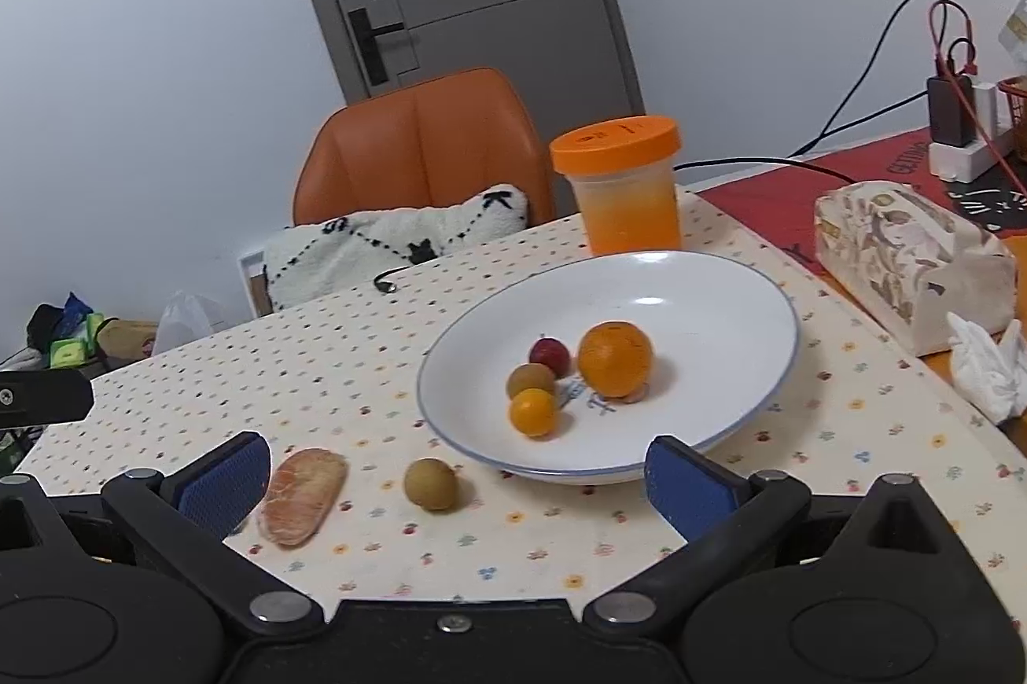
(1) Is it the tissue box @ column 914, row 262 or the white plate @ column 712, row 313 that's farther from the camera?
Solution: The white plate
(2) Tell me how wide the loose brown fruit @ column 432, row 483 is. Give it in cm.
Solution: 2.6 cm
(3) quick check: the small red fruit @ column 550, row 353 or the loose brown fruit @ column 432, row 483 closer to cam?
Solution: The loose brown fruit
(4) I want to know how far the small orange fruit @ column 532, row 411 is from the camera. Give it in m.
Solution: 0.282 m
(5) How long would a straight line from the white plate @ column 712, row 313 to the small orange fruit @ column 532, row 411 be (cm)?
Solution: 12.5 cm
